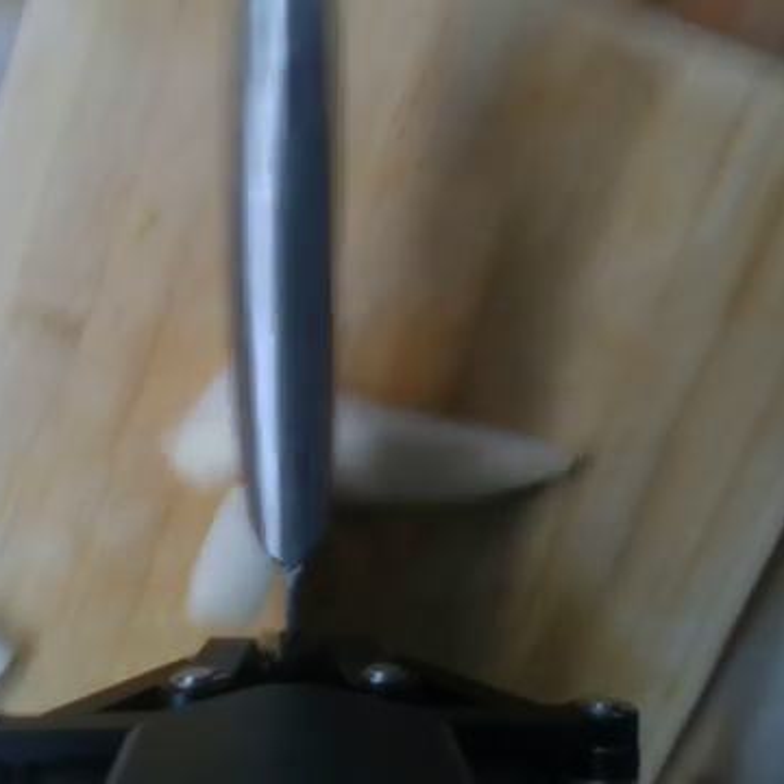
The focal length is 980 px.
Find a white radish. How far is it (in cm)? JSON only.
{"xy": [236, 569], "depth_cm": 27.3}
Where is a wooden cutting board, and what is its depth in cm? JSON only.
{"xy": [641, 207], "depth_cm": 25.5}
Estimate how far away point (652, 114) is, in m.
0.251
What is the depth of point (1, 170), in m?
0.257
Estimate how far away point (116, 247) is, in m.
0.260
